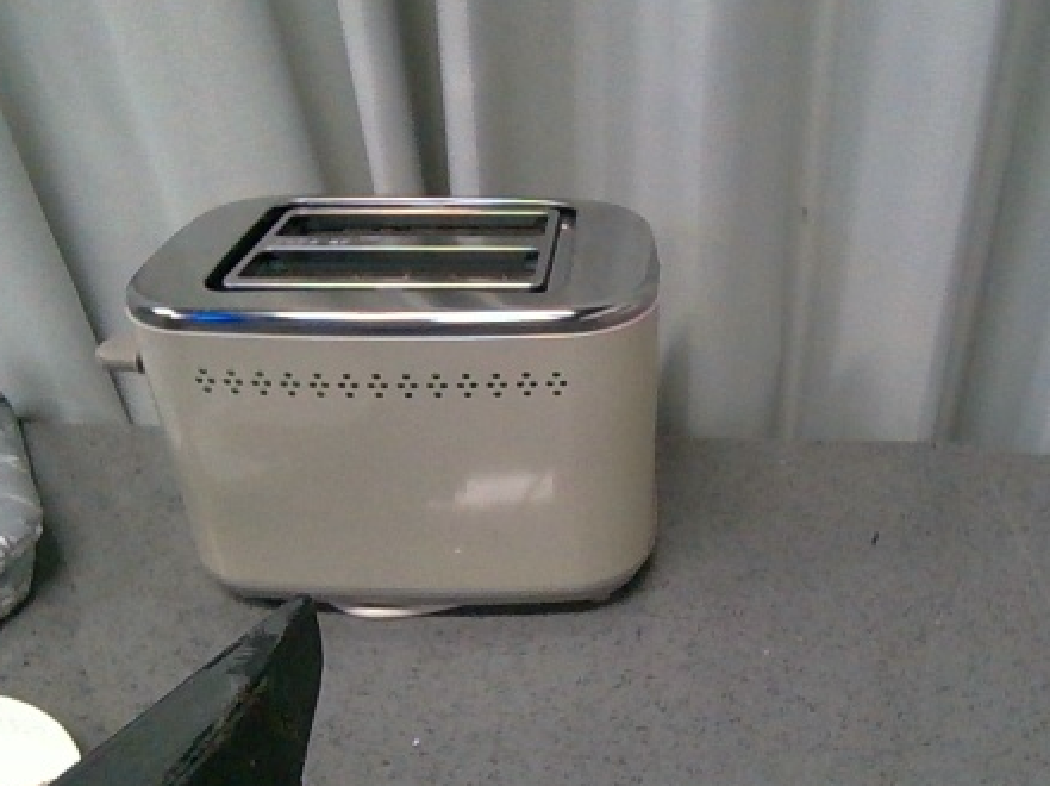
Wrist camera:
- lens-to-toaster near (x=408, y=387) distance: 431 mm
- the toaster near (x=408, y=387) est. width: 238 mm
